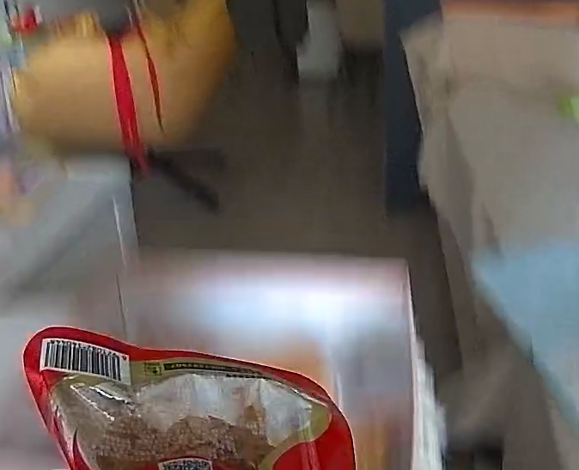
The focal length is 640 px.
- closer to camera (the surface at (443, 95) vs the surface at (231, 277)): surface at (231, 277)
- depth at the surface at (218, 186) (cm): 230.3
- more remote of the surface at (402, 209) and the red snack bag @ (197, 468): surface at (402, 209)
